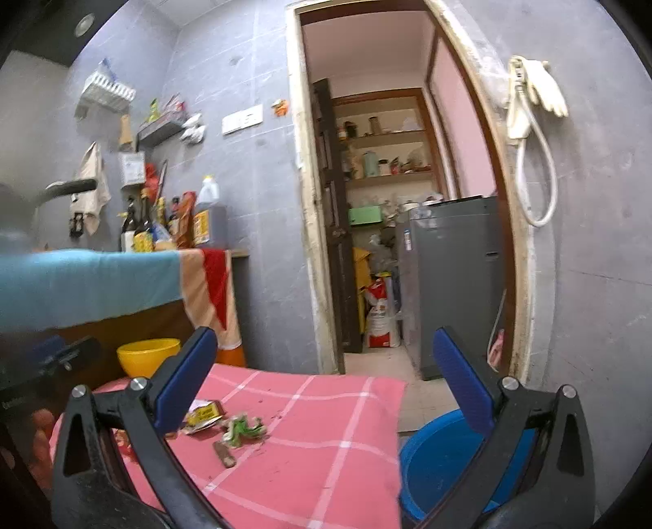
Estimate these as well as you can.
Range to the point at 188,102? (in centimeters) Around 87.5 cm.
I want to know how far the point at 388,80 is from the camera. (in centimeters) It's 180.3 cm away.
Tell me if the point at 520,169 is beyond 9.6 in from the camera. Yes
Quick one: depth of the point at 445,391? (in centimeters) Approximately 93.2 cm.
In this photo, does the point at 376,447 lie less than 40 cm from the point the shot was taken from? Yes
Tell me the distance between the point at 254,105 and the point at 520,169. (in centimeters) They're about 92.4 cm apart.
